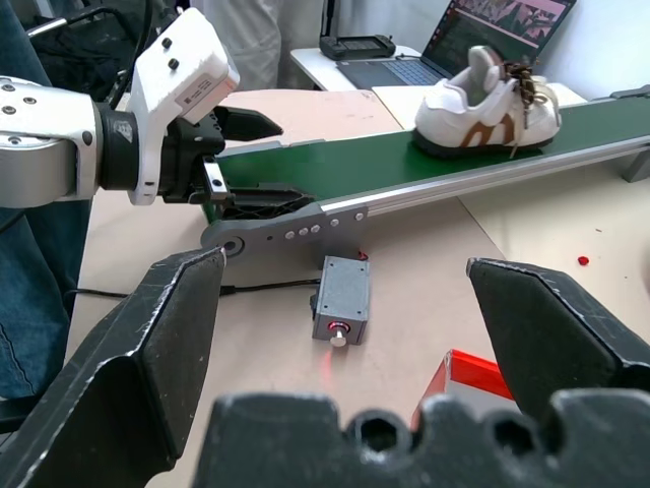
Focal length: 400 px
| distance between pixel (x=142, y=447) and pixel (x=181, y=166) (millimetres) | 214 |
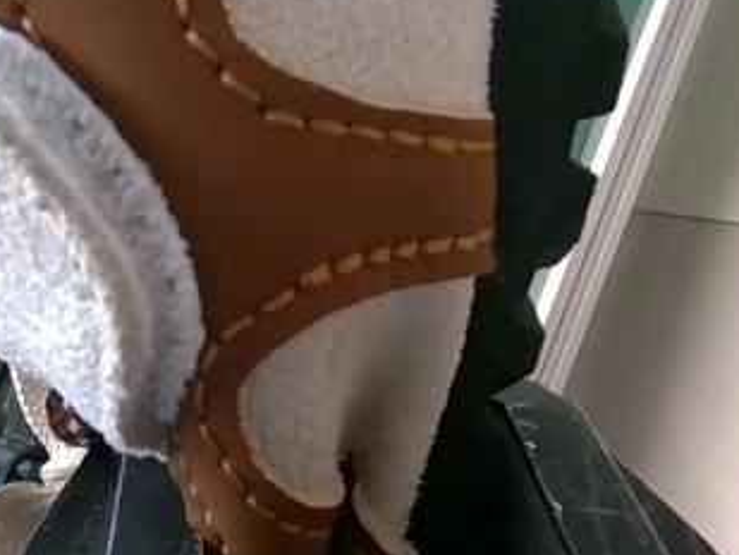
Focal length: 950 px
| distance between pixel (x=388, y=149) and pixel (x=541, y=422) (millimetres) | 30 |
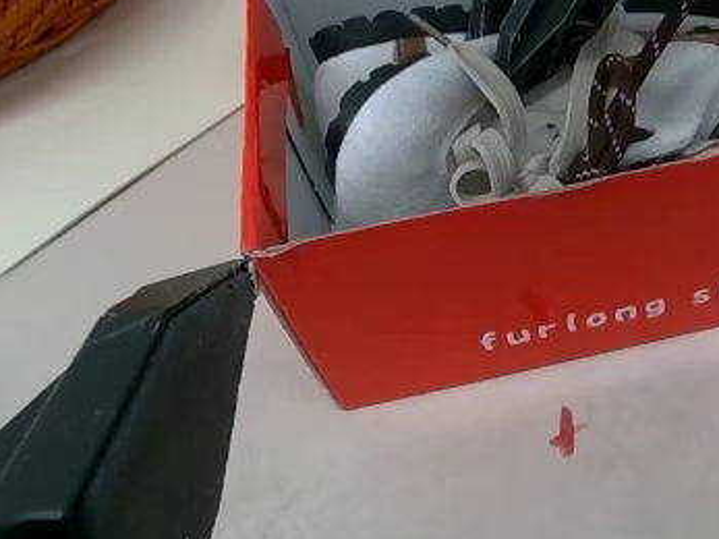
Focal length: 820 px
| distance between pixel (x=633, y=303) and pixel (x=527, y=54) (millimetres) | 77 |
